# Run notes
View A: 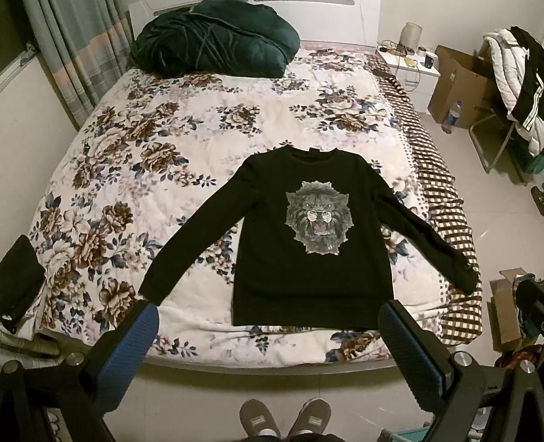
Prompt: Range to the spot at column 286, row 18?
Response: 147.0 centimeters

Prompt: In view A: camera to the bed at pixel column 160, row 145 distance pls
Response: 94.9 centimeters

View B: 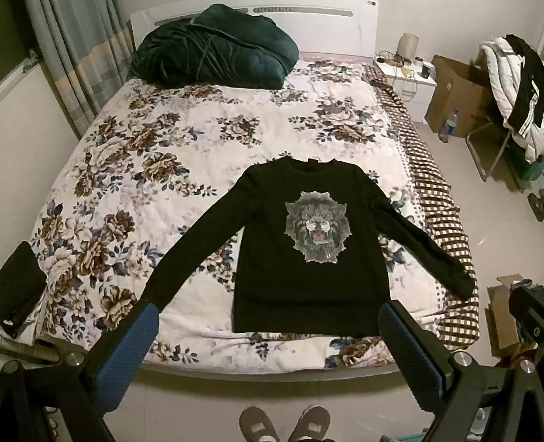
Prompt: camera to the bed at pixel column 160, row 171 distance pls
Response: 92.7 centimeters

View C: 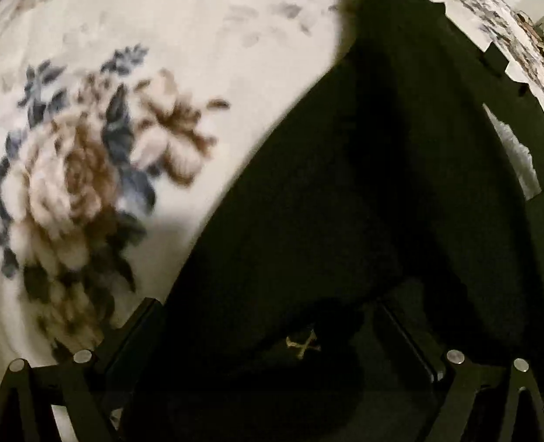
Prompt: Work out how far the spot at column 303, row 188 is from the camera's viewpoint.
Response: 14.3 centimeters

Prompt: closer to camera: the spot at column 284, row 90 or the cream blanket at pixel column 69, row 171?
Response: The cream blanket at pixel column 69, row 171

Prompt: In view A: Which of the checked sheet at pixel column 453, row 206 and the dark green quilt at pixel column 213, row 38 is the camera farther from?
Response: The dark green quilt

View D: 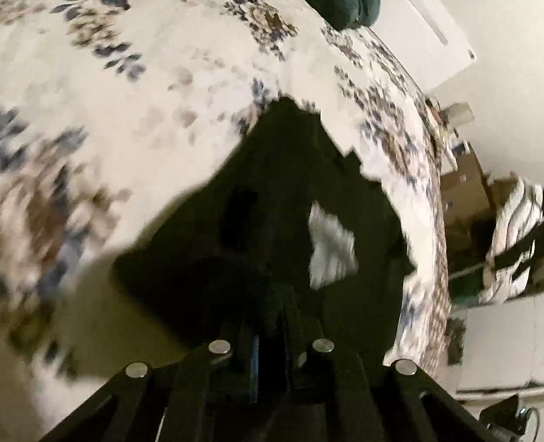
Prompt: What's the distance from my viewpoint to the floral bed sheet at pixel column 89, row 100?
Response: 22.5 centimeters

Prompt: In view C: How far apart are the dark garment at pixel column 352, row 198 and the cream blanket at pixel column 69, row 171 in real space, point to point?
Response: 17.1 centimeters

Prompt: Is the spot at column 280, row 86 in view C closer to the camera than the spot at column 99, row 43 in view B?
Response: Yep

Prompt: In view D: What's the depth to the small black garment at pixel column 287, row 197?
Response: 33.4 centimeters

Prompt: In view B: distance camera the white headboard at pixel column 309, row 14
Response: 144.3 centimeters

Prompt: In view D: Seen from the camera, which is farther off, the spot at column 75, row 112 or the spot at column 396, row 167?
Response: The spot at column 396, row 167

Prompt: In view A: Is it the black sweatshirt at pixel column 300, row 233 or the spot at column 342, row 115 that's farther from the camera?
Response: The spot at column 342, row 115

